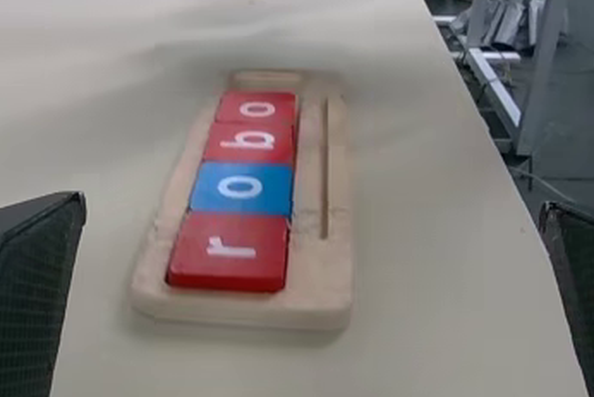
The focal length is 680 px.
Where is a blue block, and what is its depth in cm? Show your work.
Position in the image: (227, 186)
Opposite edges: (196, 185), (290, 191)
Apparent size = sqrt((290 - 196)^2 + (191 - 185)^2) = 94 px
Real size: about 3.0 cm
Depth = focal length * real size / apparent size = 680 * 3.0 / 94 = 21.7 cm
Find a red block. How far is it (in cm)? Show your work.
Position in the image: (224, 251)
Opposite edges: (173, 249), (285, 255)
Apparent size = sqrt((285 - 173)^2 + (255 - 249)^2) = 112 px
Real size: about 3.0 cm
Depth = focal length * real size / apparent size = 680 * 3.0 / 112 = 18.2 cm
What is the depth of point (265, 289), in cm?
17.4
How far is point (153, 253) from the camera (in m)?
0.188
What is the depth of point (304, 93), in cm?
28.7
